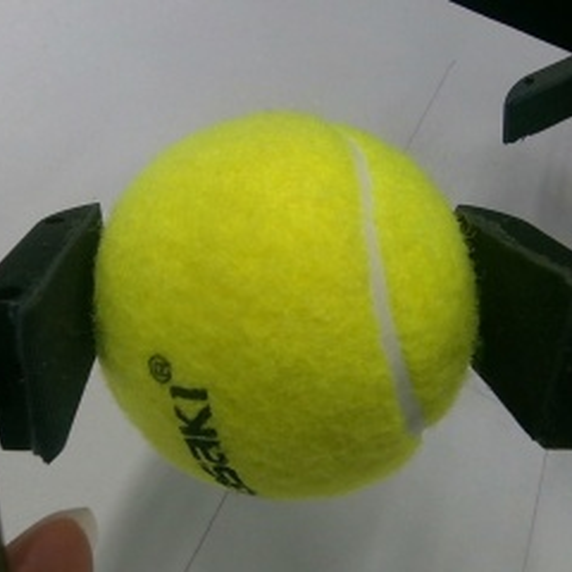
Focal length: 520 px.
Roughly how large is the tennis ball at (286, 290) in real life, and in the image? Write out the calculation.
Real span ≈ 6.4 cm
Opposite edges: (286, 113), (286, 496)
Span in the image = 496 − 113 = 383 px
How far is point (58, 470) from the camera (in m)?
0.150
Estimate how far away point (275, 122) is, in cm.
8.6
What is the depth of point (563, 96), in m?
0.183
